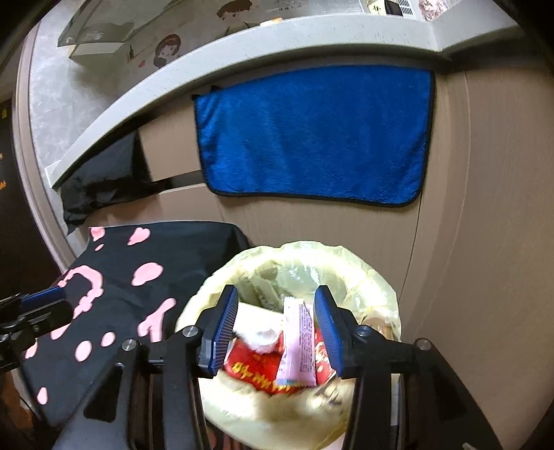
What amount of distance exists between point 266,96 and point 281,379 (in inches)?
13.65

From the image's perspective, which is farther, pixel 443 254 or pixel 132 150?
pixel 132 150

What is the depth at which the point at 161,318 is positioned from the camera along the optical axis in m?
0.231

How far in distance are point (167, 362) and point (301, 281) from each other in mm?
226

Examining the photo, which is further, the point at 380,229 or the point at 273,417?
the point at 380,229

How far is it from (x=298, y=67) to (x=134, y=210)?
50.0 cm

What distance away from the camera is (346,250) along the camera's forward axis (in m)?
0.258

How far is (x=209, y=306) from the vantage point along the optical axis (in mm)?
242

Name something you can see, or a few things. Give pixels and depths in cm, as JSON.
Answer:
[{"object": "yellow-lined trash bin", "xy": [374, 277], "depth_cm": 21.7}, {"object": "pink wrapper", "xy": [297, 346], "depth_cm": 19.7}, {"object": "red packets", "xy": [256, 368], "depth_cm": 19.3}]

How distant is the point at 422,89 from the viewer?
0.189m

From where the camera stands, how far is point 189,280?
0.290 metres

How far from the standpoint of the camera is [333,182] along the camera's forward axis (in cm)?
30.7

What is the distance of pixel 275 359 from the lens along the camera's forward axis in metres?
0.210

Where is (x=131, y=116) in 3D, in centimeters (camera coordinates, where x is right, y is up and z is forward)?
(-29.5, 24.0, 30.9)

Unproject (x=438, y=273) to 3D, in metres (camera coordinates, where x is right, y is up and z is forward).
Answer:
(0.296, -0.072, 0.301)

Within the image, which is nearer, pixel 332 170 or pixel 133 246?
pixel 332 170

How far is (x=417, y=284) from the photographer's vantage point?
367 mm

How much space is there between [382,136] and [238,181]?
237 millimetres
